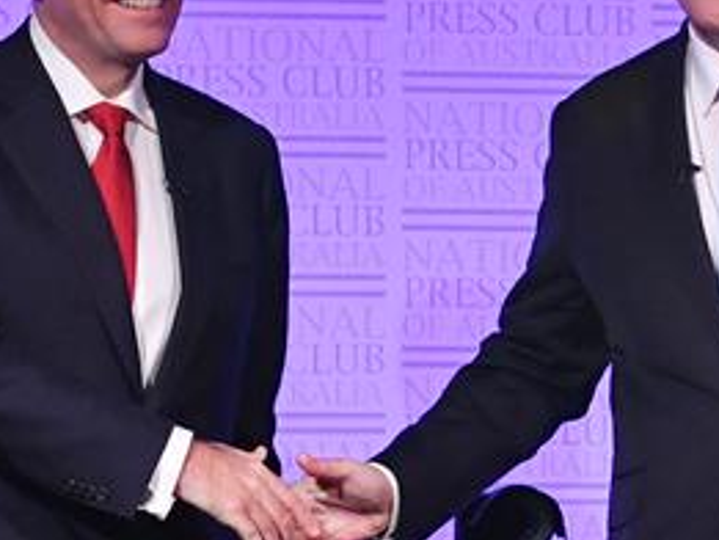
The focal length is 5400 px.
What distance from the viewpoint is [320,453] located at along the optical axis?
28.1 feet

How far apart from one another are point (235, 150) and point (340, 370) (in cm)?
209

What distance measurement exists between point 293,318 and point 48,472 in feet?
8.80

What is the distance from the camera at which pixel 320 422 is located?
8.56m

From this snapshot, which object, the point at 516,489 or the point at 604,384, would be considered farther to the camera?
the point at 604,384

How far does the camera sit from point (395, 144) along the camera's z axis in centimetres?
861

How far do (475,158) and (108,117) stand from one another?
7.74 ft

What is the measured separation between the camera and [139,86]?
6.48 meters

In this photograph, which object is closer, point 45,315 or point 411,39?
point 45,315

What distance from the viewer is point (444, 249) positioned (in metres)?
8.61

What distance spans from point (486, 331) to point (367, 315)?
0.19 metres

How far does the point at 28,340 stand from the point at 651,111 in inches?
31.5

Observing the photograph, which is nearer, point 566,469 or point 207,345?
point 207,345

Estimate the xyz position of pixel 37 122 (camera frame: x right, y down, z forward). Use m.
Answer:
(-0.37, -0.17, 6.21)

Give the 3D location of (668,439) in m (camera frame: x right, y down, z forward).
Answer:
(0.34, 0.19, 6.02)

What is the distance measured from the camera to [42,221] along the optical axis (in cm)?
612

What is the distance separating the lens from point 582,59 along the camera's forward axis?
342 inches

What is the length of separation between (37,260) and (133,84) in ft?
1.42

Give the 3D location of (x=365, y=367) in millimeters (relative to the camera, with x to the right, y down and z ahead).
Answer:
(9, 155, 8587)

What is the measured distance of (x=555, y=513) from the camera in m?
6.85

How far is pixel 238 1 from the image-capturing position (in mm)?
8573
